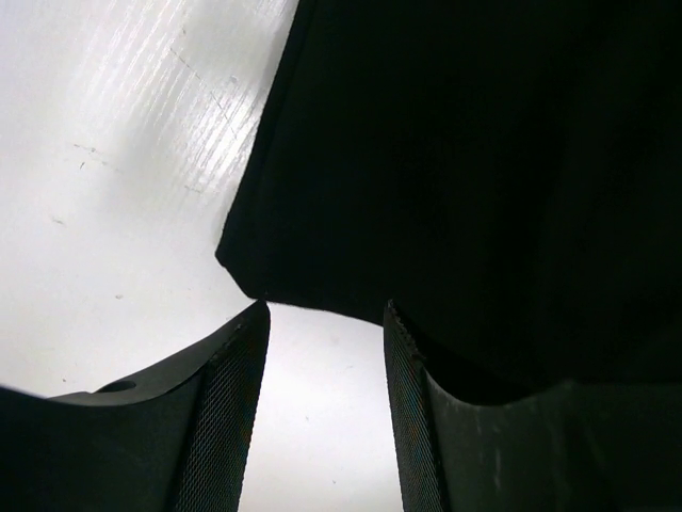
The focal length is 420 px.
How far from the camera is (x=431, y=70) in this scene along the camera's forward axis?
14.6 centimetres

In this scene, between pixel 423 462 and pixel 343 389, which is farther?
pixel 343 389

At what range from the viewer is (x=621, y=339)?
0.674 feet

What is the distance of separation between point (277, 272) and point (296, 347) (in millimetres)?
50

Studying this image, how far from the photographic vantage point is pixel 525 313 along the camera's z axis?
20.3 centimetres

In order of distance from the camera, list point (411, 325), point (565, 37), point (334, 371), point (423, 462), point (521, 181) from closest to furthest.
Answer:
point (423, 462), point (411, 325), point (565, 37), point (521, 181), point (334, 371)

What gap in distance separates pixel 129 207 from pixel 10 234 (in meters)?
0.058

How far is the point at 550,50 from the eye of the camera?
140mm

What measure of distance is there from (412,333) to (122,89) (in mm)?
134

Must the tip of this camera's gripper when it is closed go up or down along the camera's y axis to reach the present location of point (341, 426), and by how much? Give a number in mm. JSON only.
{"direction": "down", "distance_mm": 86}

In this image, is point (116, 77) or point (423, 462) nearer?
point (423, 462)

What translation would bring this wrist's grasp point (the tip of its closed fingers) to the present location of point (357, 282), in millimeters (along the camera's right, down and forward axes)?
(14, -6, 46)

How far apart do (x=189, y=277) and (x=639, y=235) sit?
0.664ft

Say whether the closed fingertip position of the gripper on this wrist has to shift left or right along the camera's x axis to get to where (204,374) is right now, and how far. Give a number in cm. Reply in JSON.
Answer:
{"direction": "left", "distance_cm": 2.1}

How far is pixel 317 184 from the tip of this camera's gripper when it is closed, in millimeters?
52

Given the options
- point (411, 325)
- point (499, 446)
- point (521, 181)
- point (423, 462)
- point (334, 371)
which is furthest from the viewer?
point (334, 371)

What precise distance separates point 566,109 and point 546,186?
3.0cm

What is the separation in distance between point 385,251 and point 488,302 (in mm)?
59

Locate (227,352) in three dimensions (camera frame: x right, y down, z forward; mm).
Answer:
(-26, 21, 96)

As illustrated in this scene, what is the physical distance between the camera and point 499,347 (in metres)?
0.215

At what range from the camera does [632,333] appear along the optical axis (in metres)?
0.204

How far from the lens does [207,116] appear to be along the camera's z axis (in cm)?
15.6

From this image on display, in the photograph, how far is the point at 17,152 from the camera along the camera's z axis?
0.163 meters

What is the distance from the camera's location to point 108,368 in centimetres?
23.0

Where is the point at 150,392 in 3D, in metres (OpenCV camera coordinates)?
(-0.032, 0.022, 0.071)

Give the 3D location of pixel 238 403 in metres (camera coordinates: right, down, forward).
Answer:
(-0.026, 0.036, 0.105)
